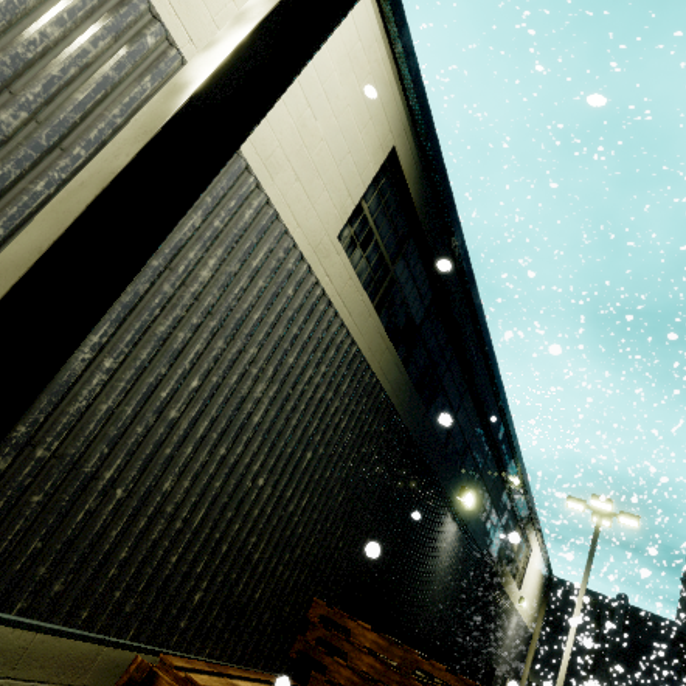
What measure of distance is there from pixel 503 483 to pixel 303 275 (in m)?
10.3

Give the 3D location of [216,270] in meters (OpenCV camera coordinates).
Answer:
(-0.98, -0.55, 3.92)

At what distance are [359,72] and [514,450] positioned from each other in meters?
10.0

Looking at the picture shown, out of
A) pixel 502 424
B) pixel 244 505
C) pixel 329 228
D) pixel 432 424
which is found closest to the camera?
pixel 244 505

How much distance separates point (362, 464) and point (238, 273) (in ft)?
10.6

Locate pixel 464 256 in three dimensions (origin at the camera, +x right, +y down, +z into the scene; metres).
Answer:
(1.87, -1.30, 7.66)

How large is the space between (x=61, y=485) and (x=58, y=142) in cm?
205

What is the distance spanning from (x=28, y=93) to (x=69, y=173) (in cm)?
41

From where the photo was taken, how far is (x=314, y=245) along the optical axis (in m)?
4.87

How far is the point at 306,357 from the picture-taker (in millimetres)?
5010

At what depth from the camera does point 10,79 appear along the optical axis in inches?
104

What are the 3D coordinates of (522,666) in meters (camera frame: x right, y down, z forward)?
(7.28, 13.15, 19.45)

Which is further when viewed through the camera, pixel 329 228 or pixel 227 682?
pixel 329 228

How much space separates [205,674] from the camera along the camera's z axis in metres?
4.02

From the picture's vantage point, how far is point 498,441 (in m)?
11.4

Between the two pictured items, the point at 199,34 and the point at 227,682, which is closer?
the point at 199,34

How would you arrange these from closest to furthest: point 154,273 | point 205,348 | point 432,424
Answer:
point 154,273 < point 205,348 < point 432,424

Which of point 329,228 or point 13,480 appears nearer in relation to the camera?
point 13,480

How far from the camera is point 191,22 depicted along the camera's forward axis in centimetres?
347

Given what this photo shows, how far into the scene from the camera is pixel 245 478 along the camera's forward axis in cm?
452

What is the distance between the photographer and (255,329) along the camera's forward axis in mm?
4358

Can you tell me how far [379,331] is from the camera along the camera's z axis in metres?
6.13

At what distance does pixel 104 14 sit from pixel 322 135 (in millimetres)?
2107
